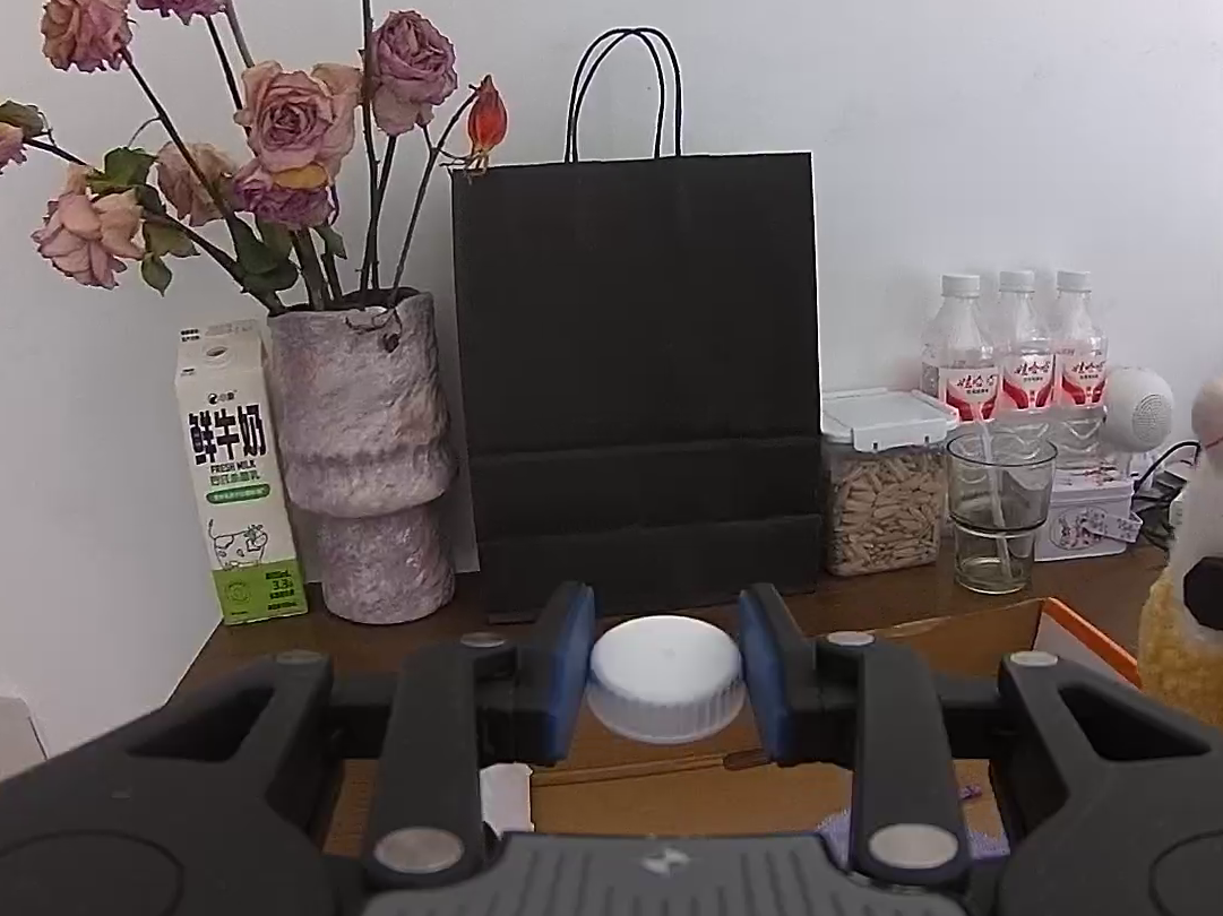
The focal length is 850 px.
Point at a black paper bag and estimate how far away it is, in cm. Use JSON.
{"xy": [636, 383], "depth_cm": 59.0}
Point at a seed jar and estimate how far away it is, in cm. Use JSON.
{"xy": [880, 481], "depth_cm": 62.9}
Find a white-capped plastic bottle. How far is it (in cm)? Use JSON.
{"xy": [668, 673], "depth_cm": 11.9}
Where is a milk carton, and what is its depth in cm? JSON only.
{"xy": [237, 475], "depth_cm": 57.9}
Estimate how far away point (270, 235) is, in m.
0.524
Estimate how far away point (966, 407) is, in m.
0.678
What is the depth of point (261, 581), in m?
0.598
